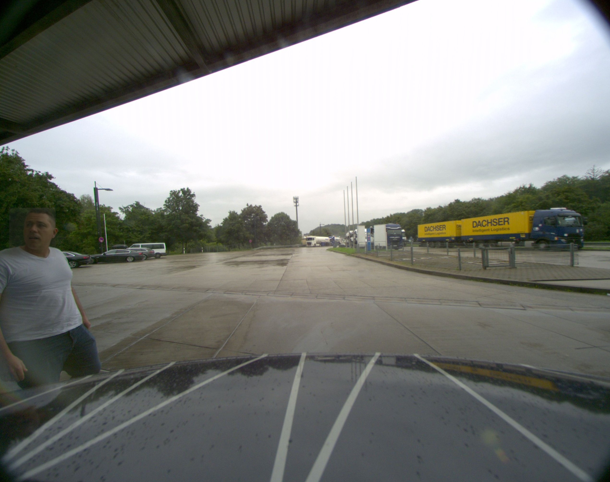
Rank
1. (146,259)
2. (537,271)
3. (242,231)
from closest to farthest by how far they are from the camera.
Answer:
(537,271) → (146,259) → (242,231)

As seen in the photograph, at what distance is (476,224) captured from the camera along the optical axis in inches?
1080

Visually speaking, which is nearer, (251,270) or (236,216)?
(251,270)

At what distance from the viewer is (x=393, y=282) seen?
8.39 meters

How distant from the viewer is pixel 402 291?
6.92 meters

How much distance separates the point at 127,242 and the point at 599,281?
167ft

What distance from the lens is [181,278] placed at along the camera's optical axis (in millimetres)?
10983

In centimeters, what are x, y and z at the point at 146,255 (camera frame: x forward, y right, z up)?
(2528, -1861, -168)

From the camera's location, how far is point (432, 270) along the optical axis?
10.0m

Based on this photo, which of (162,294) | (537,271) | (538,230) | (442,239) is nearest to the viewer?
(162,294)

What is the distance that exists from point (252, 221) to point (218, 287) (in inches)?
2005

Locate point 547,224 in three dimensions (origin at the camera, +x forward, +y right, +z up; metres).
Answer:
(20.47, 22.52, 1.52)

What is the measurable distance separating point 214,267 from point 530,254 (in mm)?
17050

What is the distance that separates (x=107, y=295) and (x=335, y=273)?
9.14 meters

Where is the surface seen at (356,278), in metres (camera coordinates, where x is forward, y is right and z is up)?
(9.50, 2.19, -1.64)

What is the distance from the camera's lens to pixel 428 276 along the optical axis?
30.4ft

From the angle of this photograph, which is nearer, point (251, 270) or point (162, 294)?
point (162, 294)

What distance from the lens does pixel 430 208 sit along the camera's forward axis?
2314 inches

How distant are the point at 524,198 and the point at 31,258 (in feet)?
177

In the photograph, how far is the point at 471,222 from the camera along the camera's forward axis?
92.1 ft

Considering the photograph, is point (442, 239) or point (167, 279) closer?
point (167, 279)

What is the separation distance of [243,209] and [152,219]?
24.4 metres

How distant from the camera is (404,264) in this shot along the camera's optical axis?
12.1 meters
